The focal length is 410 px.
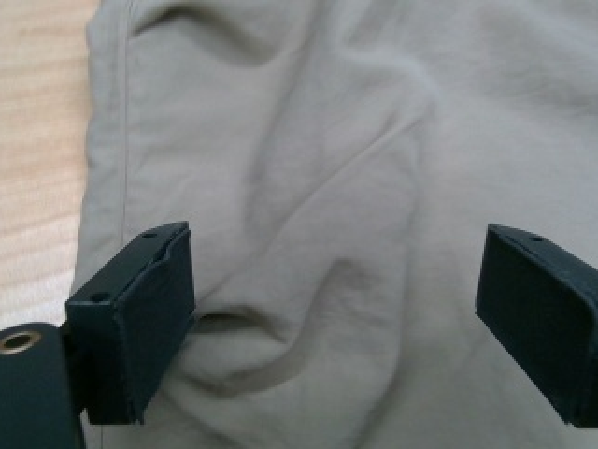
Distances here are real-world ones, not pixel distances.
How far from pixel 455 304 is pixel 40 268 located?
12.0 cm

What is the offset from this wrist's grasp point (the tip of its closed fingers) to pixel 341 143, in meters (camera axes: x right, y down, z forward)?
(0.004, -0.033, 0.022)

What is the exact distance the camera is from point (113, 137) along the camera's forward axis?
12.6 cm

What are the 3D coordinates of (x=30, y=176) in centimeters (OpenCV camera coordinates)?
(-9.1, -1.6, 13.5)

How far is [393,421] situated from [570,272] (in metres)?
0.050

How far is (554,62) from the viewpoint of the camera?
167 mm

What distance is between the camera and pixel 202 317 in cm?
9.9

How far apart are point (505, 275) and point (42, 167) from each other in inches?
5.69

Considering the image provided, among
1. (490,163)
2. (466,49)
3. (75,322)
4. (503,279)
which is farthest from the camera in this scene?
(466,49)

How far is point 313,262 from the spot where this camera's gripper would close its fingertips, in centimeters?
1.0

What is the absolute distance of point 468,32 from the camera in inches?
6.88

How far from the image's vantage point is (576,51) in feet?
0.552

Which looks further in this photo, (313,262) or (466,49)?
(466,49)

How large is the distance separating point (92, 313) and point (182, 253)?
0.026m

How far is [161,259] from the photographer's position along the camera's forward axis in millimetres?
80

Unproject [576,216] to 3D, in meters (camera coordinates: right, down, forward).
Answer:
(0.090, -0.003, 0.131)

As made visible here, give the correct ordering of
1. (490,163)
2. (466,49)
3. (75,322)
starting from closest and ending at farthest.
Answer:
(75,322)
(490,163)
(466,49)

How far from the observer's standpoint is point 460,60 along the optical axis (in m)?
0.169

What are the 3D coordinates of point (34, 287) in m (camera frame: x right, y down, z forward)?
(-0.078, 0.019, 0.118)

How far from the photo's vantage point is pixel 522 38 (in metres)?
0.173

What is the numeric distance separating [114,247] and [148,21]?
0.339 feet

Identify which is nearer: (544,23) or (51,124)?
(51,124)

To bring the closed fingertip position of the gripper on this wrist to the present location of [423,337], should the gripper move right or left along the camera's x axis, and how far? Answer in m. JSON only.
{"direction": "right", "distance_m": 0.021}

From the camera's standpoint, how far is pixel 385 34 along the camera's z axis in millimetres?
171

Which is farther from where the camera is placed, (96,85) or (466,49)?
(466,49)

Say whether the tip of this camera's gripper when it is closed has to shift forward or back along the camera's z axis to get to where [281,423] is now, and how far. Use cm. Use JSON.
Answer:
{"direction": "back", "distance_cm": 2.5}

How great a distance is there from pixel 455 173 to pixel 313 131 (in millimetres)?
50
